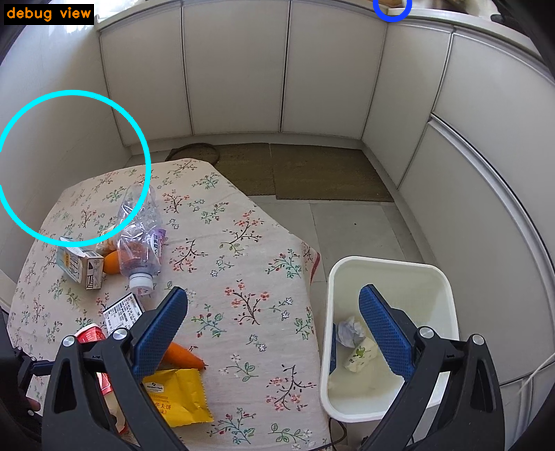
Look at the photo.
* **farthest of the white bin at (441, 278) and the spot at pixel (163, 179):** The spot at pixel (163, 179).
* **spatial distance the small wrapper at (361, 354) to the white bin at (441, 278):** 0.234 m.
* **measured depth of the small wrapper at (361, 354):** 0.376 m.
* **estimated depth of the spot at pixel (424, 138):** 0.499 m.
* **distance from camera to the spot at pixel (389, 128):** 0.680 m.
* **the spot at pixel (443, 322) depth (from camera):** 0.240 m.
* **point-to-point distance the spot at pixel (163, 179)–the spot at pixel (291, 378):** 0.399 m.
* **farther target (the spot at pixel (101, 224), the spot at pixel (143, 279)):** The spot at pixel (101, 224).
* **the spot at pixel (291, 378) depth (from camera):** 0.189 m.
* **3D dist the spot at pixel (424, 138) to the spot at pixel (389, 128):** 0.215 m.
